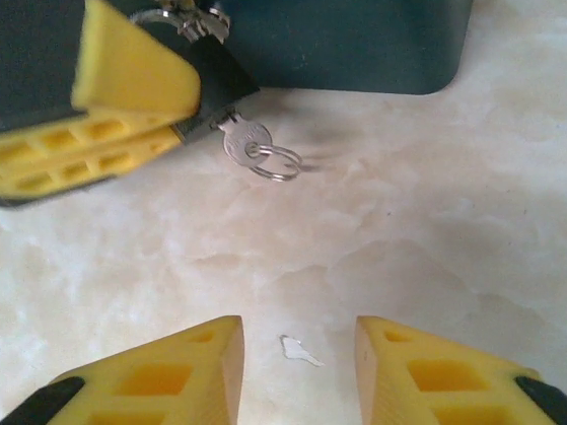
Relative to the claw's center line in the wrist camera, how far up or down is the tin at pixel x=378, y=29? Target offset 6.2 centimetres up.
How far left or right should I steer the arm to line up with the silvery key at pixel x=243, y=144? I'd say 1.9 centimetres left.
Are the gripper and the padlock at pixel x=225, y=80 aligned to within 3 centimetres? no
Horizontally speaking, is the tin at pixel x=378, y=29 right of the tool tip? yes
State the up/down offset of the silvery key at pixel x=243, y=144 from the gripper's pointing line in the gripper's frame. I'd say 2.6 centimetres up.
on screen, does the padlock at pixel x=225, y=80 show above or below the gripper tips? In the camera image, the padlock at pixel x=225, y=80 is above the gripper tips.
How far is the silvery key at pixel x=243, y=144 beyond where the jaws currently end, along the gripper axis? About 6.1 centimetres along the axis.
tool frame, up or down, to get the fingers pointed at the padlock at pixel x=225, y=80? It's up.
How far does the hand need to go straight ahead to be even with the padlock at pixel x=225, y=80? 6.6 centimetres ahead.
